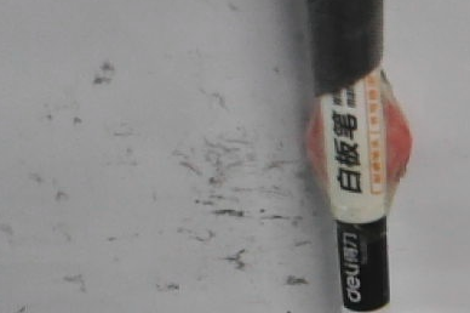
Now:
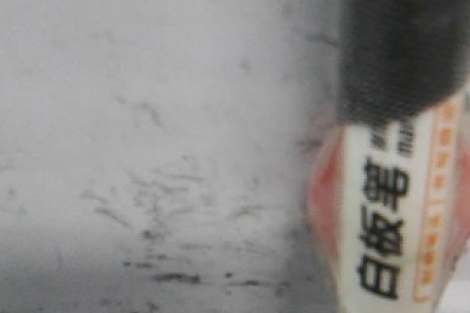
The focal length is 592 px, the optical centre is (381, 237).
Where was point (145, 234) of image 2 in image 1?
[210, 180]
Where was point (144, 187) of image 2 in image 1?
[212, 147]
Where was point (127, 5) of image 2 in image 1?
[211, 34]
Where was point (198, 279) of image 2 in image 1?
[242, 213]
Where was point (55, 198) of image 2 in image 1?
[156, 155]
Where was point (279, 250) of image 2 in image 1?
[295, 193]
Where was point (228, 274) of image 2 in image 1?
[262, 210]
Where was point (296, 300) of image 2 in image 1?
[306, 230]
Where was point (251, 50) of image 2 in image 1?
[281, 60]
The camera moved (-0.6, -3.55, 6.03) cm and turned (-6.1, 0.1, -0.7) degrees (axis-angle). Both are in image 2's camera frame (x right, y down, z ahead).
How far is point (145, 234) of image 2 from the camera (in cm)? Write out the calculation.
Same point in image 1: (210, 180)
Lens distortion: small
Without the rotation = (210, 180) rotated by (6.1, -0.1, 0.7) degrees = (207, 113)
Disparity in y = 113 - 234 = -121 px
Pixels from centre = 113 - 237 = -124 px
Depth = (focal length × move down - pixels from centre × move ahead) / disparity = (592 × (-3.55) - (-124) × 6.03) / (-121) = (-2101.6 - (-747.72)) / (-121) = -1353.88 / (-121) = 11.2 cm
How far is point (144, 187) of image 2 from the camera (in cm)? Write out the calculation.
Same point in image 1: (212, 147)
Lens distortion: small
Without the rotation = (212, 147) rotated by (6.1, -0.1, 0.7) degrees = (209, 79)
Disparity in y = 79 - 187 = -108 px
Pixels from centre = 79 - 237 = -158 px
Depth = (focal length × move down - pixels from centre × move ahead) / disparity = (592 × (-3.55) - (-158) × 6.03) / (-108) = (-2101.6 - (-952.74)) / (-108) = -1148.86 / (-108) = 10.6 cm
